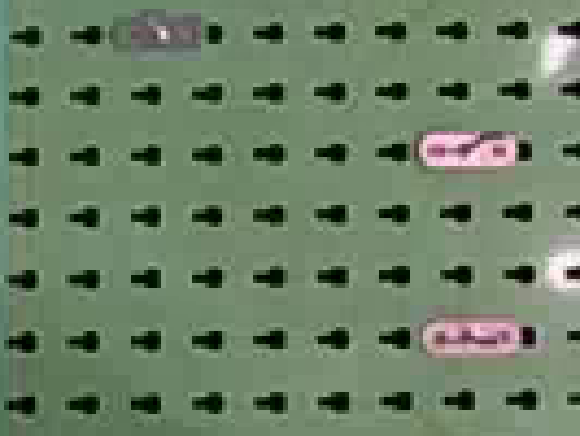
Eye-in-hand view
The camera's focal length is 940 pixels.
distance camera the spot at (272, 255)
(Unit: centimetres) About 75.7 centimetres.
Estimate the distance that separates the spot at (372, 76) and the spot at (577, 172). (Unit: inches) It's about 7.2 inches.
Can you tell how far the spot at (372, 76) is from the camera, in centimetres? I'd say 76.5 centimetres.
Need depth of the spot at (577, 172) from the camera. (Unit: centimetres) About 74.6 centimetres from the camera.
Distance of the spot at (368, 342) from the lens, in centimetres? Roughly 74.5 centimetres from the viewpoint.
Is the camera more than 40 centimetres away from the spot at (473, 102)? Yep.
